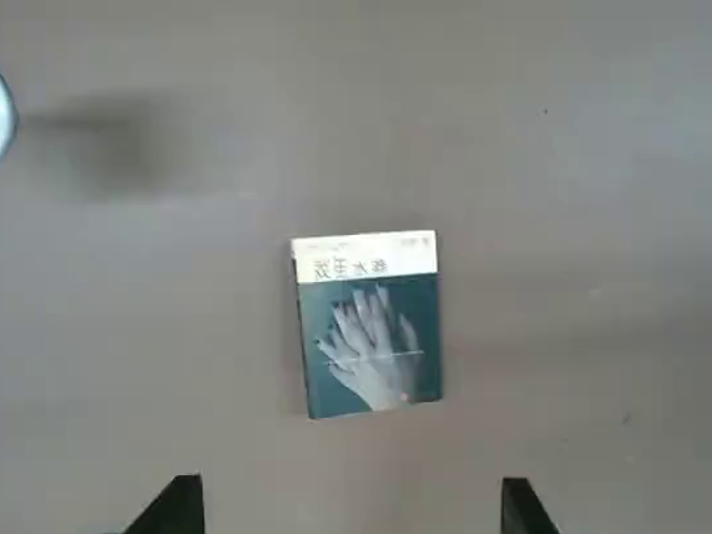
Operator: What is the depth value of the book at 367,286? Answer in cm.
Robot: The camera is 58.9 centimeters from the book at 367,286.
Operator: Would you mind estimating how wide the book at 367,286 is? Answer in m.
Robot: It measures about 0.164 meters.
